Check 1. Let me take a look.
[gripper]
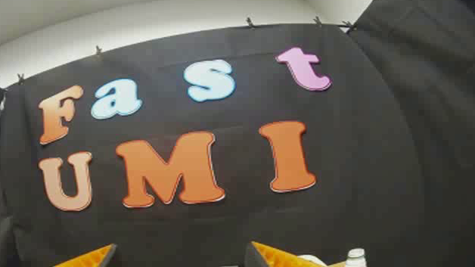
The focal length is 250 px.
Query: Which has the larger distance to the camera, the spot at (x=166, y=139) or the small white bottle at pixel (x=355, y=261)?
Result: the spot at (x=166, y=139)
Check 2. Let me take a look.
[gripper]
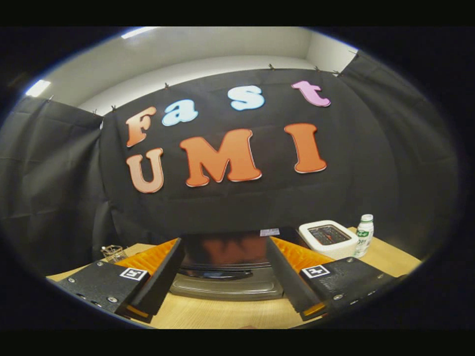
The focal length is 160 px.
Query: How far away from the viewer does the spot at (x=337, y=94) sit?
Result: 72 centimeters
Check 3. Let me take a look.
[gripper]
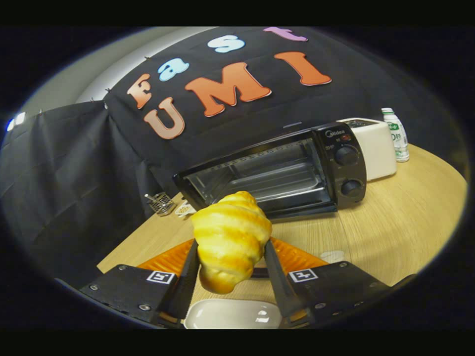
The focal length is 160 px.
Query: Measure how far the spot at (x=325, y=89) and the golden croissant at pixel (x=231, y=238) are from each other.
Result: 82 centimeters
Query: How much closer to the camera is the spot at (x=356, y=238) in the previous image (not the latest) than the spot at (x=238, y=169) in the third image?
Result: 21 centimeters
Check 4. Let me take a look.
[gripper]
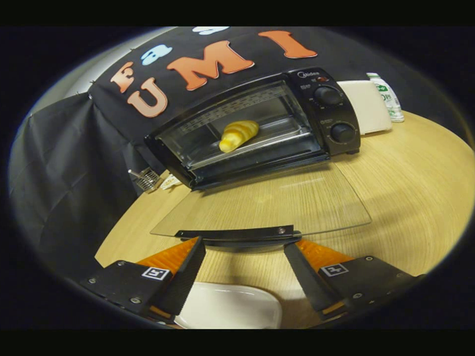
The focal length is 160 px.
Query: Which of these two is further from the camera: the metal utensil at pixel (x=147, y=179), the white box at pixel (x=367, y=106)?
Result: the metal utensil
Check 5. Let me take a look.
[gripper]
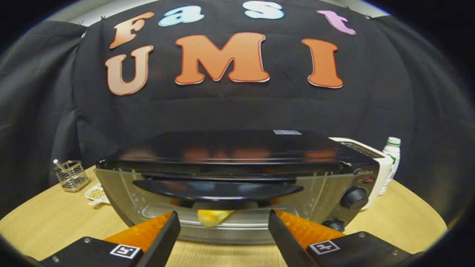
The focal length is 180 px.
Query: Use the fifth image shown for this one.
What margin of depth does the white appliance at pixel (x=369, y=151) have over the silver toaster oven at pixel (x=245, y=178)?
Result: 17 centimeters
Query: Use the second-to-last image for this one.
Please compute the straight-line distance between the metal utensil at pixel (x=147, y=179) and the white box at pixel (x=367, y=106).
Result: 82 centimeters
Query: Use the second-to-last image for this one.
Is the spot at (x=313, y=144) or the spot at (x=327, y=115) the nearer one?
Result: the spot at (x=327, y=115)
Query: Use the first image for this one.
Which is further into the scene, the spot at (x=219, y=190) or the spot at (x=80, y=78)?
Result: the spot at (x=80, y=78)
